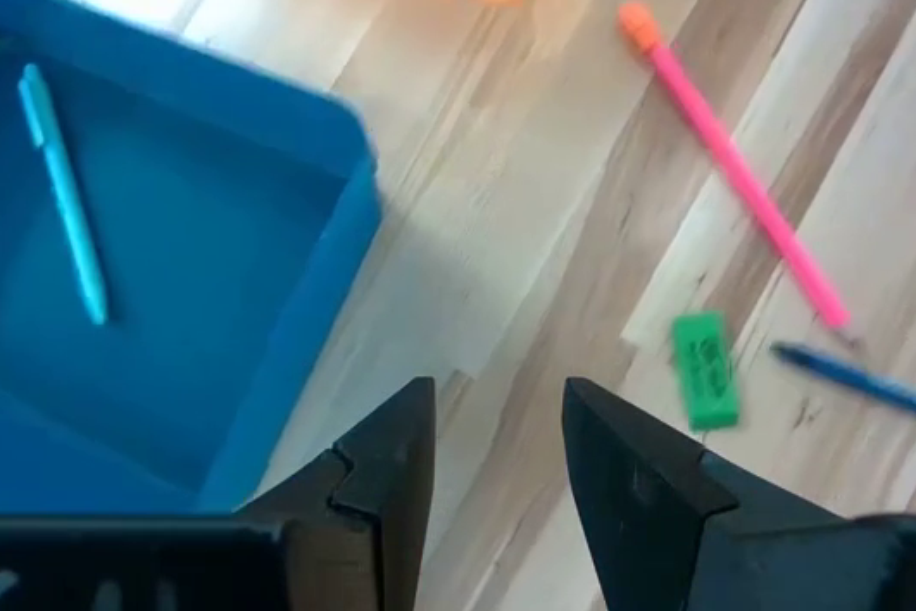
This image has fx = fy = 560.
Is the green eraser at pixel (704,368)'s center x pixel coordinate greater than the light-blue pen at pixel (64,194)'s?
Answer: yes
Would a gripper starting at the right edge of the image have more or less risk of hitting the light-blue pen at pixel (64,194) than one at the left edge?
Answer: less
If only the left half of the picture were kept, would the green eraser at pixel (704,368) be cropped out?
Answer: yes
